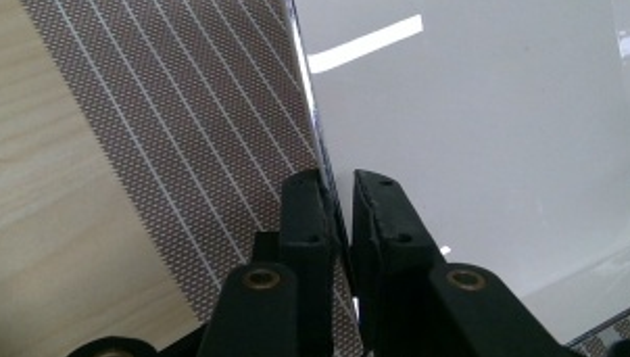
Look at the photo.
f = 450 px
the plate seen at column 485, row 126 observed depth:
14.3 cm
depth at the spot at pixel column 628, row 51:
16.2 cm
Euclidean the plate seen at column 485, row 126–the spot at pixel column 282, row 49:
11.1 cm
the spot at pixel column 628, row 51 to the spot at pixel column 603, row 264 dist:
7.5 cm
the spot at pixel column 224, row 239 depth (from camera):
17.2 cm
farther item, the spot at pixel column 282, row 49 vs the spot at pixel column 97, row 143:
the spot at pixel column 282, row 49
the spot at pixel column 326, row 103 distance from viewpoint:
11.6 cm
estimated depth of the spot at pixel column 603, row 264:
15.7 cm
